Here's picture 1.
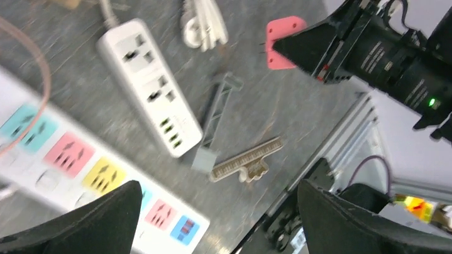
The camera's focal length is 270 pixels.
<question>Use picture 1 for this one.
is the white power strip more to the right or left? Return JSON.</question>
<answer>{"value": "left"}</answer>
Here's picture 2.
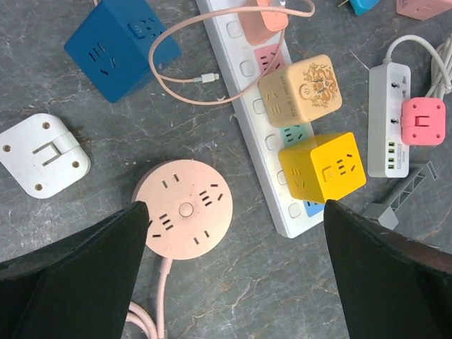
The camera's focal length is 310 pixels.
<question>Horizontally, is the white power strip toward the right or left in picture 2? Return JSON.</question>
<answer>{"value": "right"}</answer>
